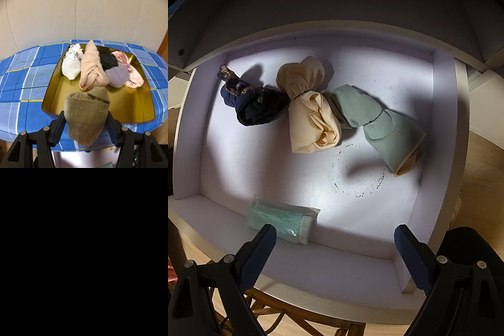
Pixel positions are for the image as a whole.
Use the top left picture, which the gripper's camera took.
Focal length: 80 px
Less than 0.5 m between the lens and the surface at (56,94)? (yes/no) yes
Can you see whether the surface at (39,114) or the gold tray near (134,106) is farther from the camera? the gold tray near (134,106)
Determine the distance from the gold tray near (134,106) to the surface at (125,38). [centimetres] 46.5 cm
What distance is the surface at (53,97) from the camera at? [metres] 0.212 m
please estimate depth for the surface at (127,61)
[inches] 10.5 in
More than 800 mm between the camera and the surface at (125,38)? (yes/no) no
